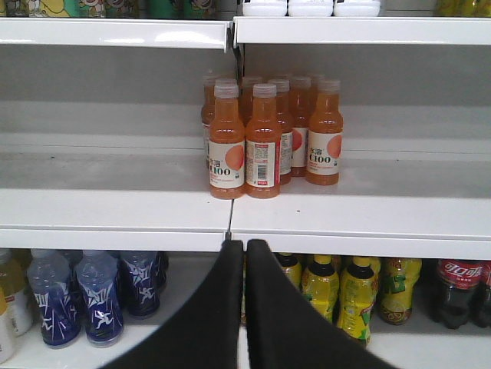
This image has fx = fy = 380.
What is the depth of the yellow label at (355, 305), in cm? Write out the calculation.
Physical size ~ 5.5 cm
Opposite edges: (339, 303), (371, 307)
Size in the image = sqrt((371 - 339)**2 + (307 - 303)**2) = 32 px
Depth = focal length * physical size / size in the image = 380 * 5.5 / 32 = 65.3 cm
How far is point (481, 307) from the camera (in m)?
0.77
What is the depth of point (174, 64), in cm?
82.3
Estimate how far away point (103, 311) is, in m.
0.71
